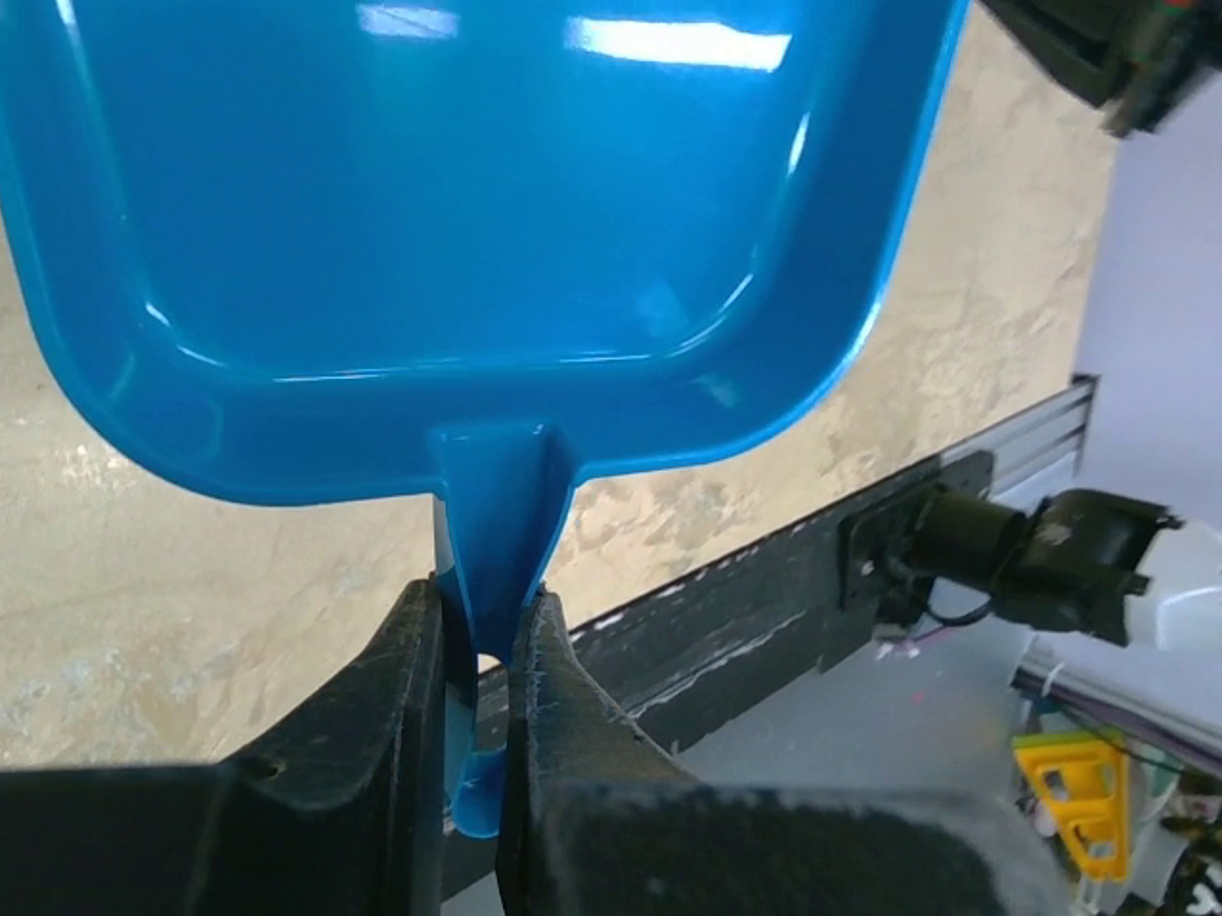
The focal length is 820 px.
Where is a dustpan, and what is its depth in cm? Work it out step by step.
Pixel: (456, 249)
Endpoints: (35, 330), (865, 330)
Apparent size = 865 - 35 = 830 px
Real size ≈ 11.3 cm
Distance from the camera = focal length * real size / apparent size = 820 * 11.3 / 830 = 11.2 cm
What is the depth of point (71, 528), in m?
0.251
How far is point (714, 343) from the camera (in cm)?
13.8
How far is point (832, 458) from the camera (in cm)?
51.6
